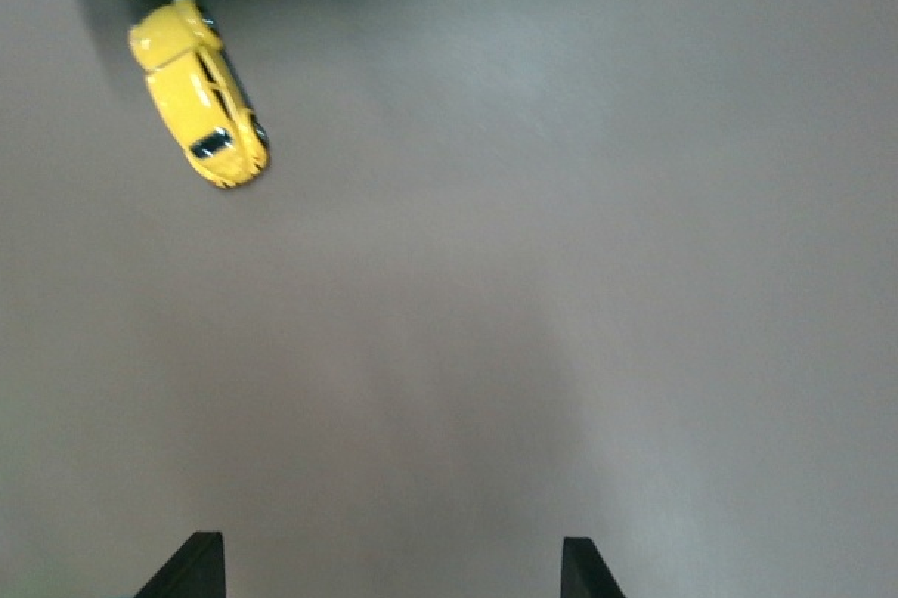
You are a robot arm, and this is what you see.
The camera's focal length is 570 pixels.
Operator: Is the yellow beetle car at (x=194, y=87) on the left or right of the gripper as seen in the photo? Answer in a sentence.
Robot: In this image, the yellow beetle car at (x=194, y=87) sits on the gripper's left.
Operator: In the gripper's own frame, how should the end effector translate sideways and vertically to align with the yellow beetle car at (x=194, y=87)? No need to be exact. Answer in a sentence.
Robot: To center the yellow beetle car at (x=194, y=87) on the tool axis, the gripper moves 13 centimetres left and 20 centimetres up.
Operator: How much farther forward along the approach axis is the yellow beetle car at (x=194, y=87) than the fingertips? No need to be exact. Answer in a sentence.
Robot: Measured along the approach axis, the fingertips are short of the yellow beetle car at (x=194, y=87) by 18 centimetres.
